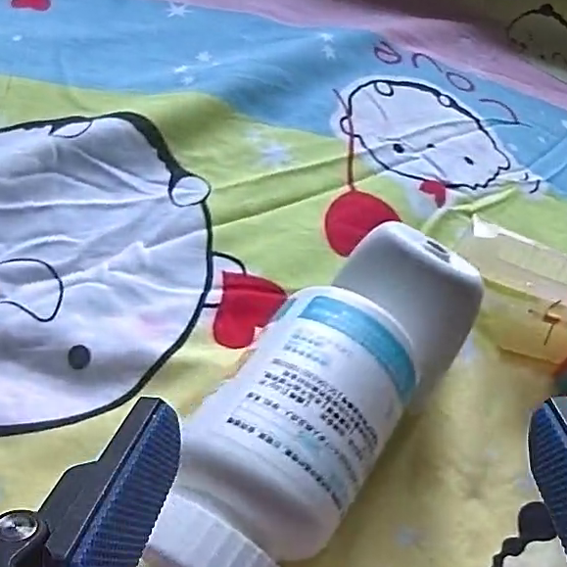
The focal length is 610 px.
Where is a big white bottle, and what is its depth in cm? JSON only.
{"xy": [289, 437], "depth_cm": 14.5}
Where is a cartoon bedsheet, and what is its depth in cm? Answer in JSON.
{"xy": [228, 4], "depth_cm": 38.0}
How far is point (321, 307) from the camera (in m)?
0.180
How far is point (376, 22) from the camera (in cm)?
42.1
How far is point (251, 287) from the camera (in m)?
0.235
